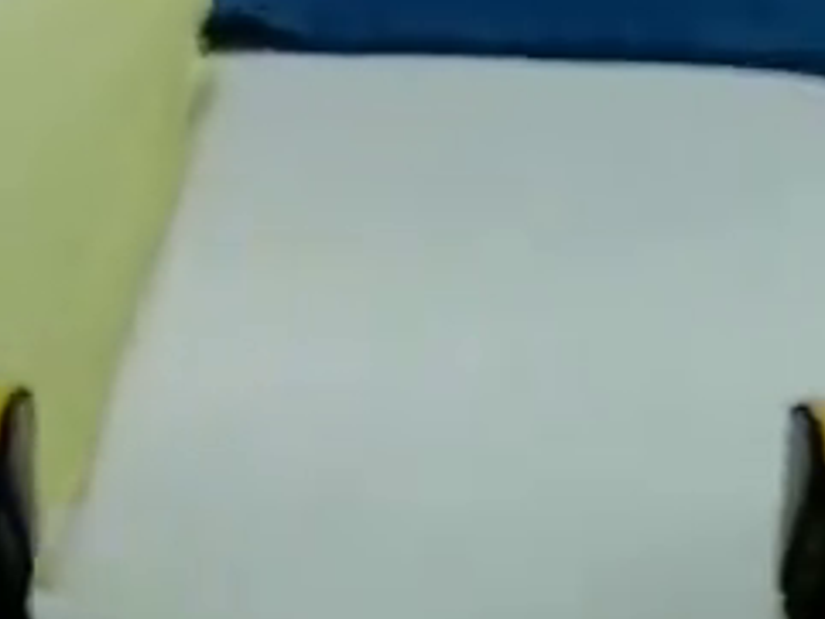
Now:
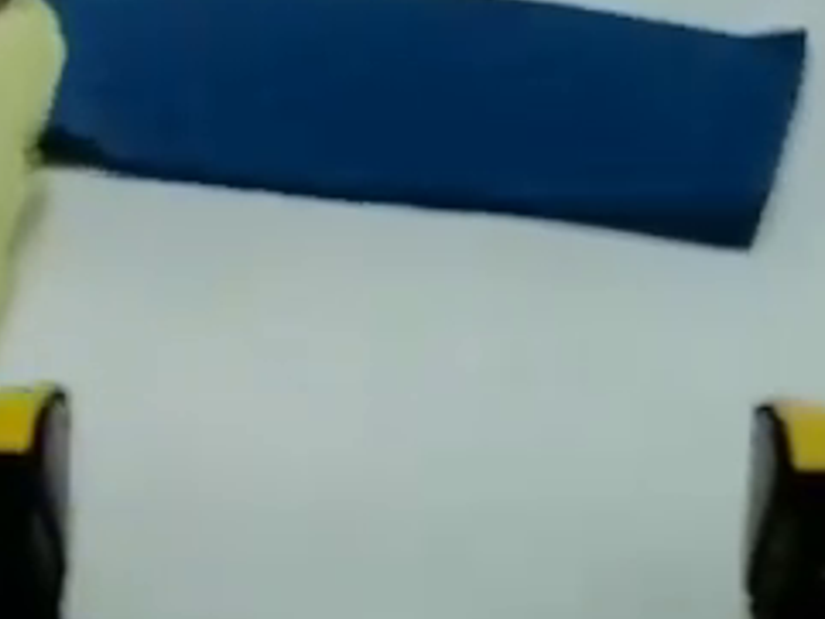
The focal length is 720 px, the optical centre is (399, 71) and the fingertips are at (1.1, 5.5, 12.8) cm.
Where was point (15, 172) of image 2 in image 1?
[178, 63]
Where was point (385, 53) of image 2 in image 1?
out of view
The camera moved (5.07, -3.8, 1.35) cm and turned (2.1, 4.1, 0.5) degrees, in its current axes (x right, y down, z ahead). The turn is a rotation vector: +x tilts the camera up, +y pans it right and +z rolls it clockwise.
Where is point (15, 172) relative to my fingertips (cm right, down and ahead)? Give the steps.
In image 1: (178, 63)
Lens distortion: too large to triangulate
Depth by eye: about 29.3 cm
Right of the camera: about -17.5 cm
Down from the camera: about 4.6 cm
From the fingertips = (right, down, depth) - fingertips = (-17.5, 4.6, 29.3) - (1.1, 5.5, 12.8) = (-18.6, -0.9, 16.5) cm
Between the fingers? no
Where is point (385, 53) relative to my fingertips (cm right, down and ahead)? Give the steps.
In image 1: out of view, so can't triangulate
Depth by eye: about 28.8 cm
Right of the camera = (x - centre x) * depth / focal length = (385 - 399) * 28.8 / 720 = -0.6 cm
Down from the camera = (y - centre y) * depth / focal length = (53 - 71) * 28.8 / 720 = -0.7 cm
From the fingertips = (right, down, depth) - fingertips = (-0.6, -0.7, 28.8) - (1.1, 5.5, 12.8) = (-1.7, -6.2, 16.0) cm
Between the fingers? no
